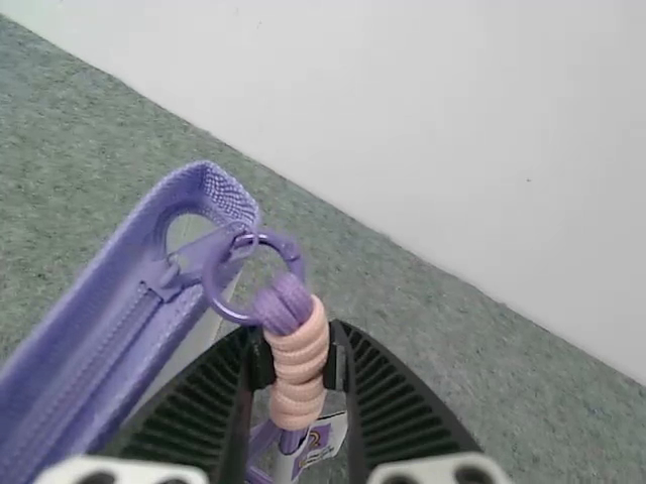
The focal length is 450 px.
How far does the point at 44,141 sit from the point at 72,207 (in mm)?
77

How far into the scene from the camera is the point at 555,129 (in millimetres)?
373

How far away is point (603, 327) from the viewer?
0.470 metres

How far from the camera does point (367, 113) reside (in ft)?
1.359

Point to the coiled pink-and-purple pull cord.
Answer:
(295, 379)

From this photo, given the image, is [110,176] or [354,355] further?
[110,176]

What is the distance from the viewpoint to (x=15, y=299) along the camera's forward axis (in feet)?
0.969

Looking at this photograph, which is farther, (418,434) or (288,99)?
(288,99)

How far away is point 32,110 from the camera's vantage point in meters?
0.403

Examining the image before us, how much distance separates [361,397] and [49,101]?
0.447m

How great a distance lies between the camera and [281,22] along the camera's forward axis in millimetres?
390

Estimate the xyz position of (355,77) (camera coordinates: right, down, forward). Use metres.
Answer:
(0.020, -0.145, 0.399)

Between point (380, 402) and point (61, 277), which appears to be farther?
point (61, 277)

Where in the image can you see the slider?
[187, 271]

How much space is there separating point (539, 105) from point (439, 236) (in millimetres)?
154

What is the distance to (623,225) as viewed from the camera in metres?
0.404

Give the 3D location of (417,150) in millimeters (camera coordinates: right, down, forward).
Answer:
(78, -85, 420)

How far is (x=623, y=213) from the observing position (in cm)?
39.7

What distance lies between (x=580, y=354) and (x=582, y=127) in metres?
0.248
